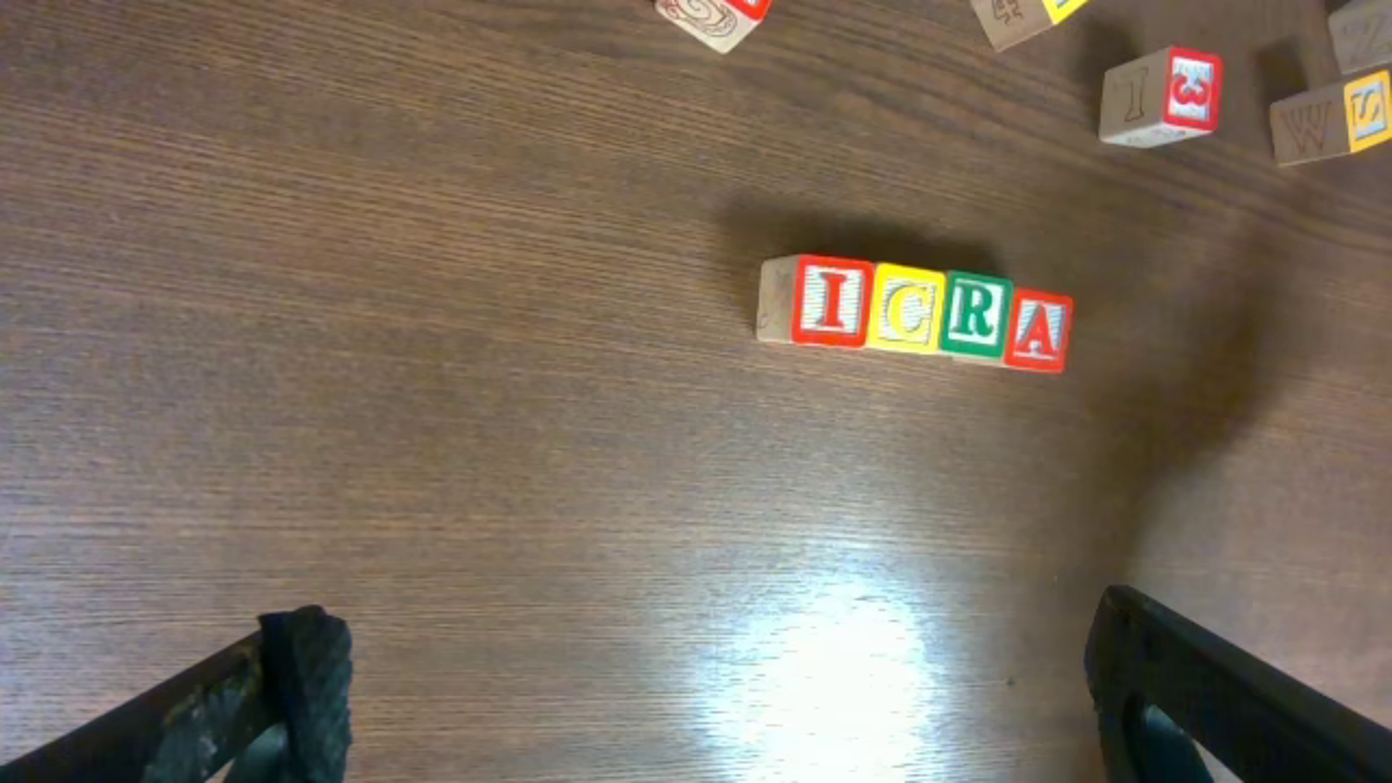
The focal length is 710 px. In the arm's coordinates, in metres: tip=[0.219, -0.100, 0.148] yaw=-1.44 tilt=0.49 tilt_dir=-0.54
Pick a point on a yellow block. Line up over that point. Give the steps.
Yellow block: at (905, 296)
Where the gripper would land: (550, 451)
Offset right in the image ≈ 0.122 m
Offset up in the image ≈ 0.056 m
Image right, in the arm's axes = (cos(yaw), sin(yaw)) = (cos(-1.44), sin(-1.44)) = (0.130, -0.991)
Image up, in the arm's axes = (-sin(yaw), cos(yaw)) = (0.991, 0.130)
Move = offset right × image right + offset up × image up = 0.122 × (0.130, -0.991) + 0.056 × (0.991, 0.130) = (0.071, -0.114) m
Goal = tip + move = (0.219, -0.100) + (0.071, -0.114) = (0.290, -0.214) m
Length of the move = √(0.071² + (-0.114)²) = 0.134 m
Already lined up (within 0.02 m)? 0.134 ≥ 0.02, so no
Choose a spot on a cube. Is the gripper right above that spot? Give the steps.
Cube: at (1040, 312)
Where the gripper would land: (550, 451)
Offset right in the image ≈ 0.183 m
Offset up in the image ≈ 0.052 m
Image right, in the arm's axes = (cos(yaw), sin(yaw)) = (cos(-1.44), sin(-1.44)) = (0.130, -0.991)
Image up, in the arm's axes = (-sin(yaw), cos(yaw)) = (0.991, 0.130)
Move = offset right × image right + offset up × image up = 0.183 × (0.130, -0.991) + 0.052 × (0.991, 0.130) = (0.075, -0.175) m
Goal = tip + move = (0.219, -0.100) + (0.075, -0.175) = (0.294, -0.275) m
Length of the move = √(0.075² + (-0.175)²) = 0.190 m
Lined up (within 0.02 m)? 0.190 ≥ 0.02, so no
